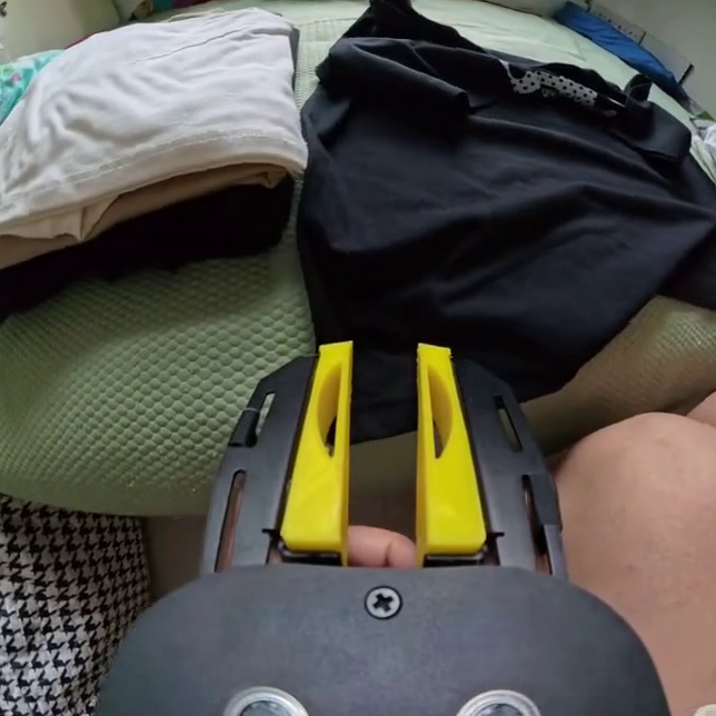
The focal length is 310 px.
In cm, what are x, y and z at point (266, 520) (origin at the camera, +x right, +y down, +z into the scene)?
(-2.2, 3.8, 6.6)

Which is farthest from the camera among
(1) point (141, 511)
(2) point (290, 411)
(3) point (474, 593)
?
(1) point (141, 511)

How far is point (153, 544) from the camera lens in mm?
529

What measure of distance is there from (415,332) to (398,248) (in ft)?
0.164

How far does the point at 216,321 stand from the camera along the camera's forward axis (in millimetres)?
184

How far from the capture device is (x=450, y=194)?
0.207 metres

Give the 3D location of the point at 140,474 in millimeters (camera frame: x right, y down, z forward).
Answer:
(-148, 76, 174)

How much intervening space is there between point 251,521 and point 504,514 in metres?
0.060

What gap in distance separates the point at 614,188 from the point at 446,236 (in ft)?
0.673

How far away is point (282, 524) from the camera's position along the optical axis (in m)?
0.066

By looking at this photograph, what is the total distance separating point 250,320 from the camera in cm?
18.6

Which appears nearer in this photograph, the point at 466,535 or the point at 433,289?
the point at 466,535

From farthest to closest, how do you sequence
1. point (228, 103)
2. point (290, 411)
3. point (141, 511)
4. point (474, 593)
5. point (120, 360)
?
point (141, 511) → point (120, 360) → point (228, 103) → point (290, 411) → point (474, 593)

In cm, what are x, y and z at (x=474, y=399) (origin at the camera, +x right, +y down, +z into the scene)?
(3.7, 1.3, 9.3)

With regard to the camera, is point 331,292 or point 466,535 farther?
point 331,292

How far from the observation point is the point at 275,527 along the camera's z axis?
2.53 inches

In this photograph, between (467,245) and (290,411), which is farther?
(467,245)

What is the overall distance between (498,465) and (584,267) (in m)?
0.188

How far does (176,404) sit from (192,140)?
0.500 feet

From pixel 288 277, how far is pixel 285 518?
0.523 feet

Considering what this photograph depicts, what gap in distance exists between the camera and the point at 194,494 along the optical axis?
0.606ft

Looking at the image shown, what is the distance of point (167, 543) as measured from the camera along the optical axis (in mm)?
535

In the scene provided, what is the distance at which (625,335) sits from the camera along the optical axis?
178mm
